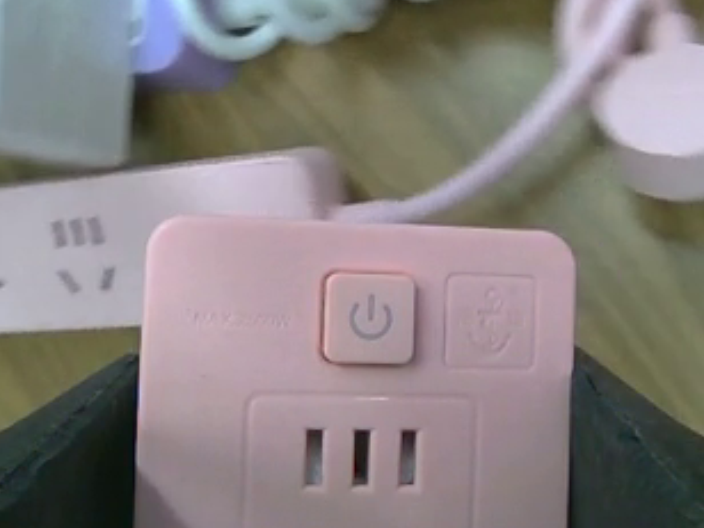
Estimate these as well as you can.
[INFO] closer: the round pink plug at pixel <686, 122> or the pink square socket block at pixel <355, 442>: the pink square socket block
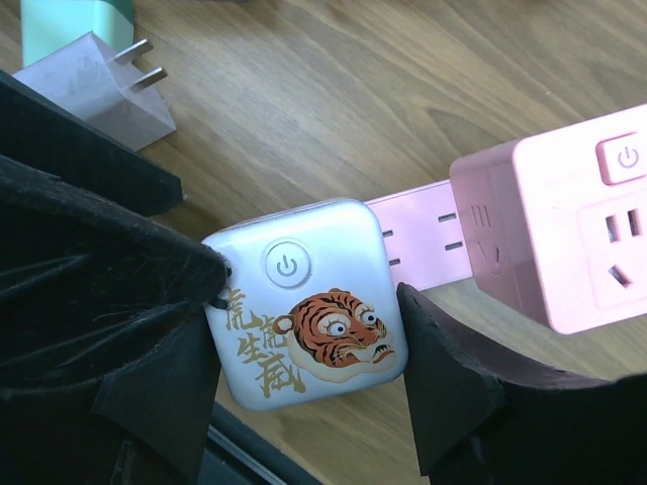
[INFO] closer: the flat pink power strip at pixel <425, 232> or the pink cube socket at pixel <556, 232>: the pink cube socket
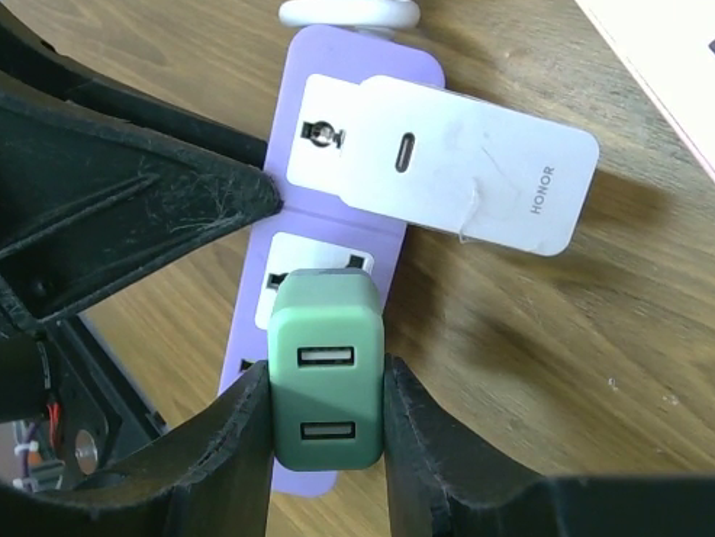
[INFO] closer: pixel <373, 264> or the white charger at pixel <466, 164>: the white charger at pixel <466, 164>
